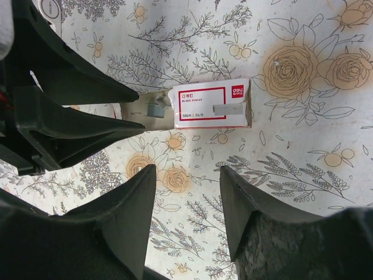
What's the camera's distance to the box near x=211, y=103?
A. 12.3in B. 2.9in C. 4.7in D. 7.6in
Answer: D.
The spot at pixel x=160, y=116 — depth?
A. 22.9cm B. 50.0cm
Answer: A.
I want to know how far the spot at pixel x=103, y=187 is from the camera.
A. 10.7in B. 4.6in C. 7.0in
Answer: A.
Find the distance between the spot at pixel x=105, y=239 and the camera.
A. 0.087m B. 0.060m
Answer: B.
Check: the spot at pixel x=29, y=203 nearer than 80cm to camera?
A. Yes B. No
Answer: A.
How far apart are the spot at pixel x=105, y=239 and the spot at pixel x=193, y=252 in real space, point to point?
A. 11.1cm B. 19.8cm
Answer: B.
